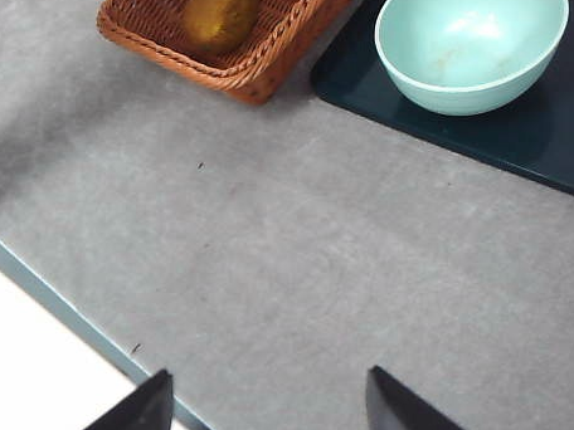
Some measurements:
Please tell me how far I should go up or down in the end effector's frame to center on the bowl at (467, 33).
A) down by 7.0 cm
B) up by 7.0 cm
B
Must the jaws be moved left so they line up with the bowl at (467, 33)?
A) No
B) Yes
A
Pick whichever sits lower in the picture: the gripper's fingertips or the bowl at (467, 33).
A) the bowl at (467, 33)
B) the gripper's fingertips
B
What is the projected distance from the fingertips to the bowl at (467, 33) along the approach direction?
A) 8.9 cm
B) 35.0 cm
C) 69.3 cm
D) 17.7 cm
B
